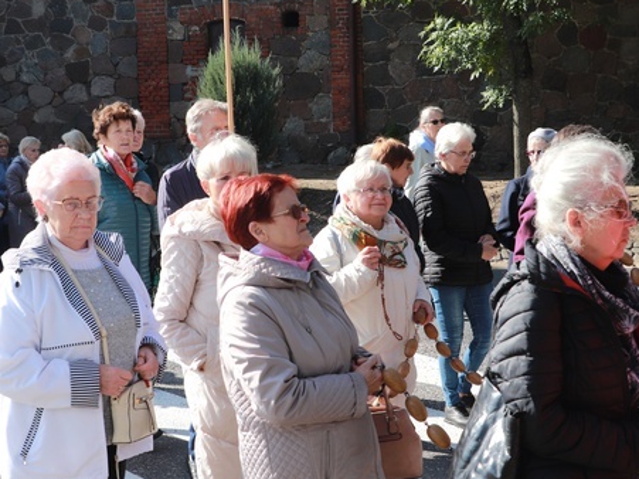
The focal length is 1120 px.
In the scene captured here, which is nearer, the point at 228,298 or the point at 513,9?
the point at 228,298

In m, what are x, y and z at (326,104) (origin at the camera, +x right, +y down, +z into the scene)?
(0.14, -2.76, 22.93)

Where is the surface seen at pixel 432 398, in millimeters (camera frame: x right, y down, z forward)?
(814, 1146, 8139)

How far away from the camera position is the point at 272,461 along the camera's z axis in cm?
370

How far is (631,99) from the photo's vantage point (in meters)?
22.2

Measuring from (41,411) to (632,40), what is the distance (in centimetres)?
1994

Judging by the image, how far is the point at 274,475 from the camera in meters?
3.70

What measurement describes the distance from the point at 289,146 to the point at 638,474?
20031 mm

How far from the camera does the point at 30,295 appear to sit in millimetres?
3976

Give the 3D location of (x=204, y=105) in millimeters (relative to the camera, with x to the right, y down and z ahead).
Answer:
(-675, -788, 6581)

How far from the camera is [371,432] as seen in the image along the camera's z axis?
388 cm

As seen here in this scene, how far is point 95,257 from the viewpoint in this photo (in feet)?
13.9

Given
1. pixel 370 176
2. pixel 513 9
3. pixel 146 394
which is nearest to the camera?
pixel 146 394

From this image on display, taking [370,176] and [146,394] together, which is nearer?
[146,394]

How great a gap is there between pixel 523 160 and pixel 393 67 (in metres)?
5.27

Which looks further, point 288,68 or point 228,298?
point 288,68

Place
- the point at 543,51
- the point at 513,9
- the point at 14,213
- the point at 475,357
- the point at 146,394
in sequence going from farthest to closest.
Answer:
1. the point at 543,51
2. the point at 513,9
3. the point at 14,213
4. the point at 475,357
5. the point at 146,394

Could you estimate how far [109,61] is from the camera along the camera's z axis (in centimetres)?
2375

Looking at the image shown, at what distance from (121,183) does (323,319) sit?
3.73 meters

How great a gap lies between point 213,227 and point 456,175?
2.88 meters

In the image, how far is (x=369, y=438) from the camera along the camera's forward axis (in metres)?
3.85

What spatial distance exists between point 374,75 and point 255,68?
3.85 meters

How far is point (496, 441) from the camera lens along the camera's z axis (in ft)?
11.3
